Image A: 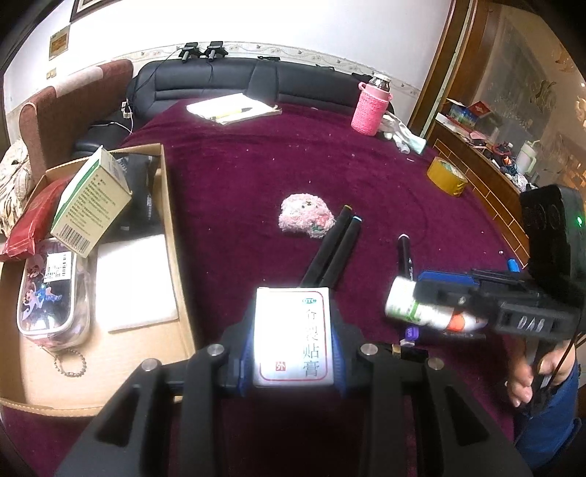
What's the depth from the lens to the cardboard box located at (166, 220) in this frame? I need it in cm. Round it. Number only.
18
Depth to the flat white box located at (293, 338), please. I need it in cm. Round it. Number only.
9
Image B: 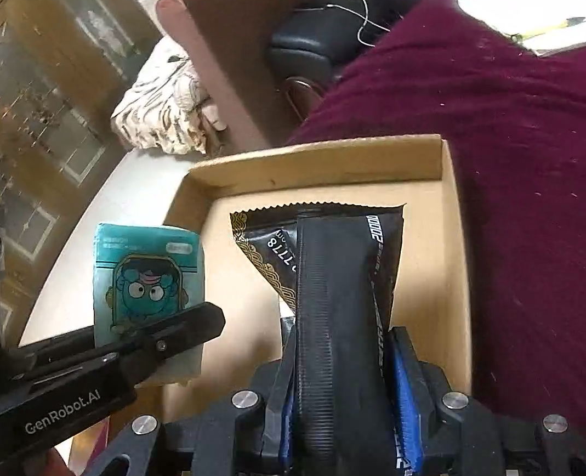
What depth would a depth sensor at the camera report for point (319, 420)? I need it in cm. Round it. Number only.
8
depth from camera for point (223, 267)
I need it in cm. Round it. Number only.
25
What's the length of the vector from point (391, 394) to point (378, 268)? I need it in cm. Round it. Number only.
4
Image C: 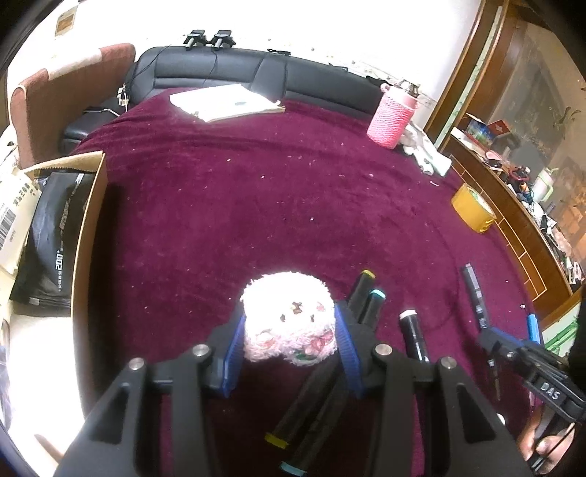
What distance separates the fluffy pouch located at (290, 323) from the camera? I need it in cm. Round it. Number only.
10
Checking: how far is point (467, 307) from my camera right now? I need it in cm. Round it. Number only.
21
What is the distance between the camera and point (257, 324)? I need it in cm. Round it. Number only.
10
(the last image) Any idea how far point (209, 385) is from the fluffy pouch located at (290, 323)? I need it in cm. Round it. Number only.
5
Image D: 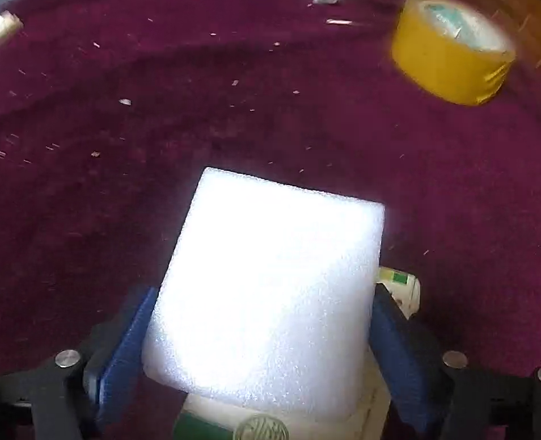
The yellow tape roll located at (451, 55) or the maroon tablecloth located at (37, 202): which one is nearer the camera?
maroon tablecloth
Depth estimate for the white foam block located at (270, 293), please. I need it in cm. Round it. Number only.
11
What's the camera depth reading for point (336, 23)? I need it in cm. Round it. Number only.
29
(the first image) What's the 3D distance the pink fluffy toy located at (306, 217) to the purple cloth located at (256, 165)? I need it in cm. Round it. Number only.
15
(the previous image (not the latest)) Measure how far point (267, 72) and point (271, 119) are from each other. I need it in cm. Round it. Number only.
101
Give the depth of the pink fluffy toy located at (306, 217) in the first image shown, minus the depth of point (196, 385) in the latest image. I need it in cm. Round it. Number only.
14
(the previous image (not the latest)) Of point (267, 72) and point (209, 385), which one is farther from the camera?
point (267, 72)
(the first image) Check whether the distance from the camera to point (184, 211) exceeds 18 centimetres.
Yes.
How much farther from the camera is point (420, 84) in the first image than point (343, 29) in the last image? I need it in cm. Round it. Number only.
106
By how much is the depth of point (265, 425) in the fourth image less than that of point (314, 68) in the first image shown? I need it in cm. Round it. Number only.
108
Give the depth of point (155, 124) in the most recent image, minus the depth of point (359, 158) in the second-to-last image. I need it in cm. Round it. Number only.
-14
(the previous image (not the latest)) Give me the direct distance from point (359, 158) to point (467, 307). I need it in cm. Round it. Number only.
29
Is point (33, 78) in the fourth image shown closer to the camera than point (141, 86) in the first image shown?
Yes.
